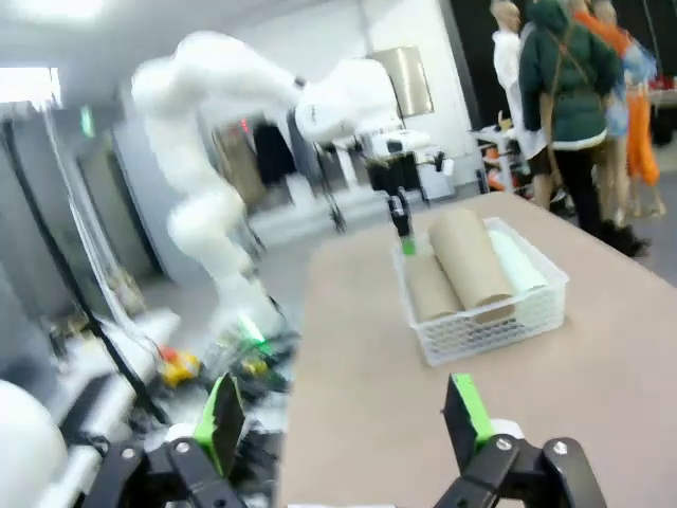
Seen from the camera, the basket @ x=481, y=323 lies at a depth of 44.3 cm.
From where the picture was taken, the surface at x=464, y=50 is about 328.5 cm away.
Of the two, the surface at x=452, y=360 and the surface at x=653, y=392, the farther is the surface at x=452, y=360.
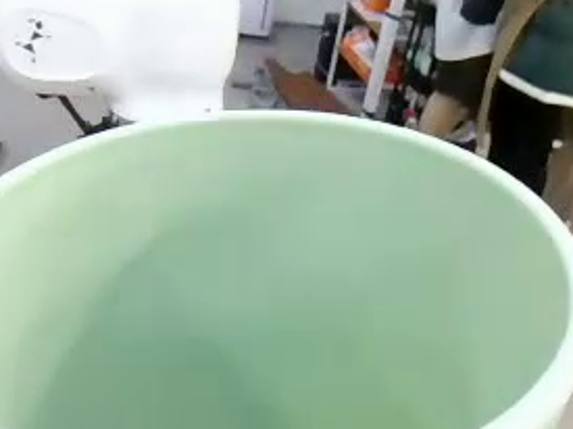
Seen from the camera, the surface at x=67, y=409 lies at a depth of 11.9 cm.
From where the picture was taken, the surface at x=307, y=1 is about 388.0 cm away.
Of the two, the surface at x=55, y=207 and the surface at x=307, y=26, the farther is the surface at x=307, y=26.
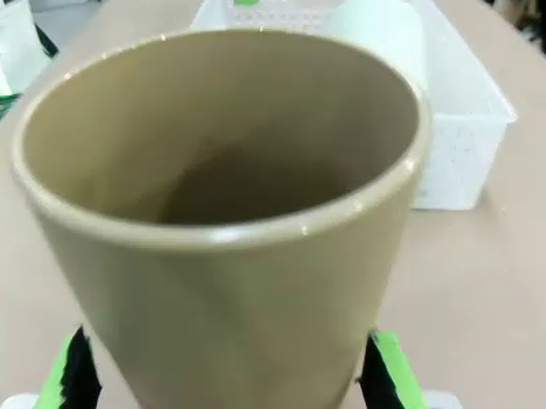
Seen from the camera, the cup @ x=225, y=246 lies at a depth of 6.6 cm.
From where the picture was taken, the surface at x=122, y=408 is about 20.5 cm away.
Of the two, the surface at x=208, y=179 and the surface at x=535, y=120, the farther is the surface at x=535, y=120.
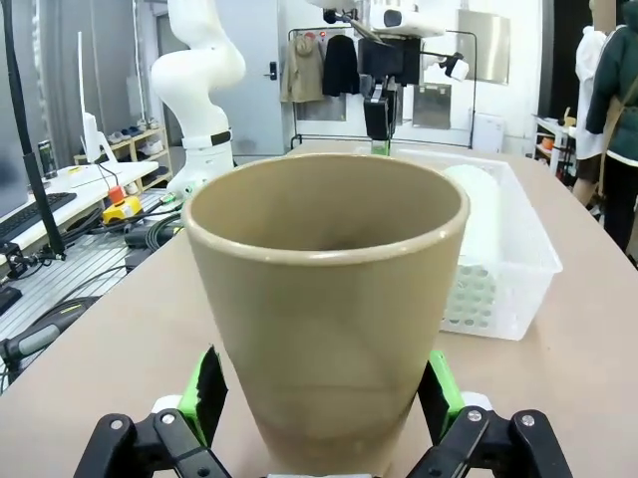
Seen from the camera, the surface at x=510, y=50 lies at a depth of 278.6 cm.
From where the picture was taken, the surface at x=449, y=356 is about 24.8 cm away.
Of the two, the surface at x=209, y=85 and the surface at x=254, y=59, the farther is the surface at x=254, y=59.
